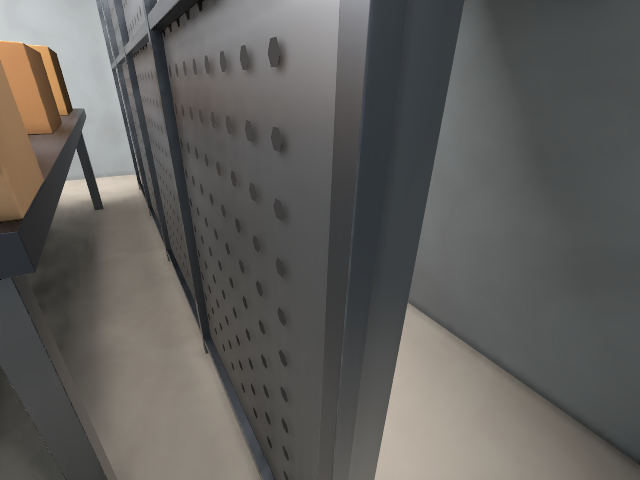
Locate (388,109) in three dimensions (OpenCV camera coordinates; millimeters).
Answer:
(43, -83, 195)

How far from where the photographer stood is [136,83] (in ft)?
4.60

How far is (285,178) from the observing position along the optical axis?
1.188 feet

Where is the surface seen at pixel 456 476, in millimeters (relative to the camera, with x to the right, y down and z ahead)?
(365, 632, 824)

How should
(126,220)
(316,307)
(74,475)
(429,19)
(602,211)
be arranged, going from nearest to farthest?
(429,19) → (316,307) → (74,475) → (602,211) → (126,220)

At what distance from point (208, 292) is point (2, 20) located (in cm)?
344.5

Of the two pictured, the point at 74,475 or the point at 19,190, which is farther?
the point at 74,475

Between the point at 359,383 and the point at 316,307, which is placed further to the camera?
the point at 316,307

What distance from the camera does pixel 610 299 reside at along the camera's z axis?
84.0 centimetres

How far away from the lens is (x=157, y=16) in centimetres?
63.1

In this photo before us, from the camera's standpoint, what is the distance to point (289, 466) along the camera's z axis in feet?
2.04

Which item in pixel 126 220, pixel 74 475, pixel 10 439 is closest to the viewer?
pixel 74 475

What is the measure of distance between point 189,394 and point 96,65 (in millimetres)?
3457

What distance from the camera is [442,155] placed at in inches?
46.37

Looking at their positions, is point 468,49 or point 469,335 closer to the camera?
point 468,49

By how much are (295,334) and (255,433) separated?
0.59 meters

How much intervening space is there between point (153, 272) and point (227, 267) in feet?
3.95

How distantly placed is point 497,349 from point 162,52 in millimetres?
1424

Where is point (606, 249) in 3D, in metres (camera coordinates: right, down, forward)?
(0.766, 0.025, 0.825)

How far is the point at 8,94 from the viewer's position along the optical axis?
0.48 metres

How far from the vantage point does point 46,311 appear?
1370mm

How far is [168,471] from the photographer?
81.4 centimetres

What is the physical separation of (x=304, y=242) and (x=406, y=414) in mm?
883
